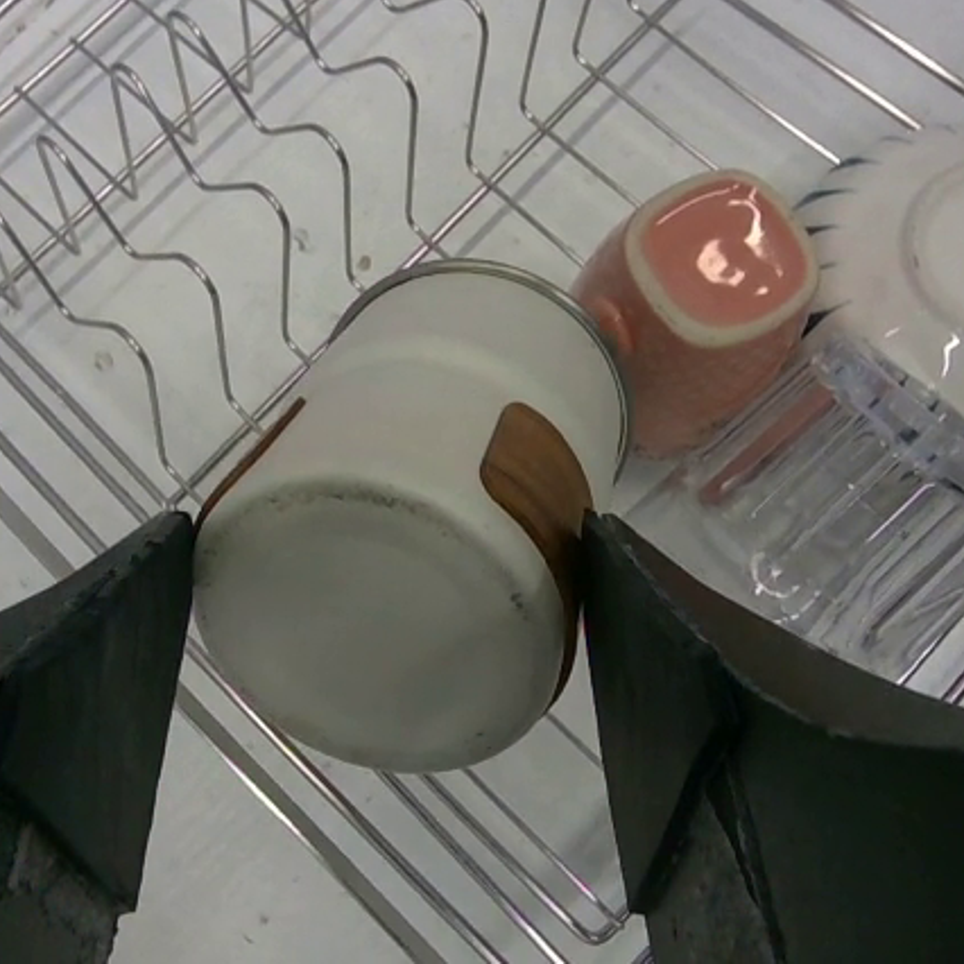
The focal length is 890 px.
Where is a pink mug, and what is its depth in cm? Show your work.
Location: (698, 290)
Opposite edges: (662, 193), (745, 403)
Span in pixels = √((745 − 662)² + (403 − 193)²) = 226 px
True span ≈ 5.7 cm
Depth = focal length × true span ÷ span in pixels = 890 × 5.7 ÷ 226 = 22.4 cm
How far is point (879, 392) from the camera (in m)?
0.214
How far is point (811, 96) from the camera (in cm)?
34.2
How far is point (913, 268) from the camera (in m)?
0.242
